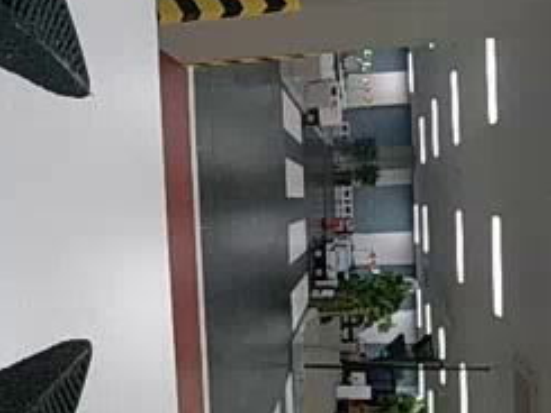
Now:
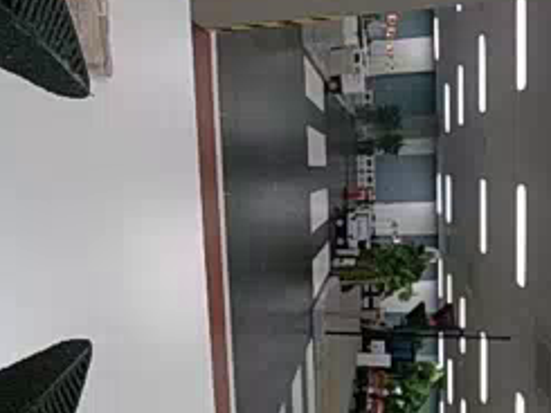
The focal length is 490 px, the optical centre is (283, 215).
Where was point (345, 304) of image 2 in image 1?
[324, 336]
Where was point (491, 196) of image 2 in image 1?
[467, 227]
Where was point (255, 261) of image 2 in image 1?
[232, 295]
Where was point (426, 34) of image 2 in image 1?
[400, 69]
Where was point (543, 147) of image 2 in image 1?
[515, 179]
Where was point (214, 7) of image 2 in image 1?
[192, 43]
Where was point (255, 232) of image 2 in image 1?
[232, 264]
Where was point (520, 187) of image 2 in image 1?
[495, 218]
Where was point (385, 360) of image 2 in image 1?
[366, 392]
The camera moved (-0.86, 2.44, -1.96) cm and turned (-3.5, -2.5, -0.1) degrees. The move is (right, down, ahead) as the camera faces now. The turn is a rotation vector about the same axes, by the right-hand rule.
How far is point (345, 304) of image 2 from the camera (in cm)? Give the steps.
Match in image 1: (324, 336)
Lens distortion: small
Corrected for the turn = (324, 336) rotated by (3.5, 2.5, 0.1) degrees = (345, 305)
Parallax in y = 305 - 304 = 1 px, too small to triangulate
Estimated depth: about 982.1 cm
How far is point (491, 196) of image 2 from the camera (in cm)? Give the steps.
Match in image 1: (467, 227)
Lens distortion: small
Corrected for the turn = (467, 227) rotated by (3.5, 2.5, 0.1) degrees = (492, 197)
Parallax in x = 492 - 491 = 1 px, too small to triangulate
Estimated depth: about 790.6 cm
